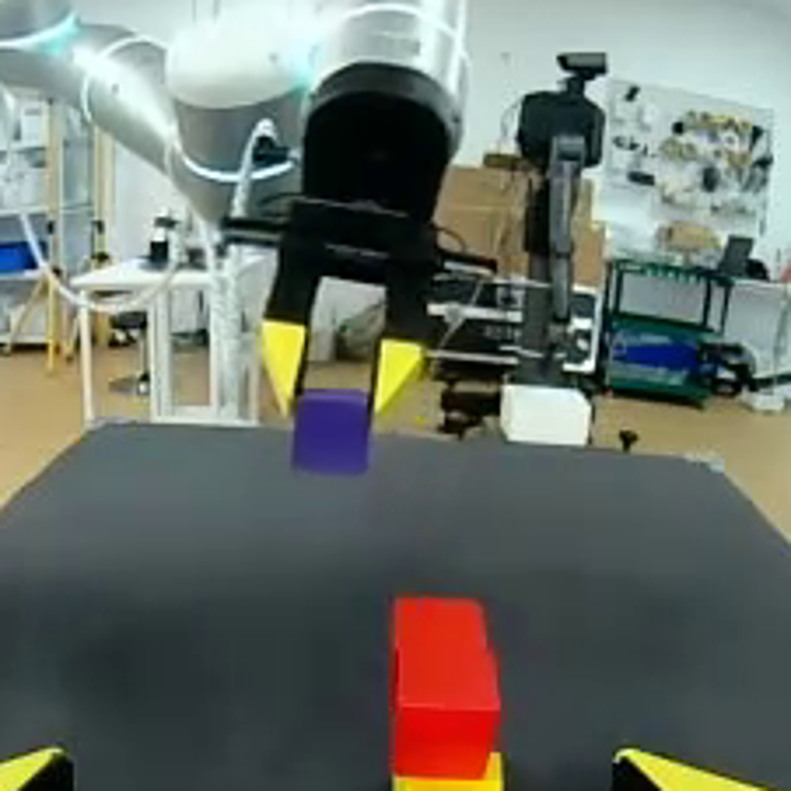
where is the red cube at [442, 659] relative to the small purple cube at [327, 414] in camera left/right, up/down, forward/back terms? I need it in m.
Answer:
0.040 m right; 0.085 m down; 0.067 m back.
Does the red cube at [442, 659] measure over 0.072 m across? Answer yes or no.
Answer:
No.
